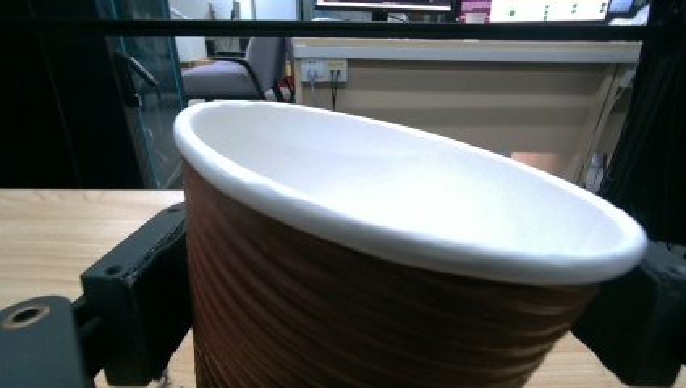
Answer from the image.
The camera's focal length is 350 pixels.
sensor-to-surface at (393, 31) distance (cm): 90.8
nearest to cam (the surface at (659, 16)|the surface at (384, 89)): surface at (659, 16)
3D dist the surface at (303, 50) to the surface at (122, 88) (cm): 63.0
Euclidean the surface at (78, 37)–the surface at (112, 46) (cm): 10.6
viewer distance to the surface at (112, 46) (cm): 113.0
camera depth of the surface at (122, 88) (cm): 118.0
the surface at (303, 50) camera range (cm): 125.9
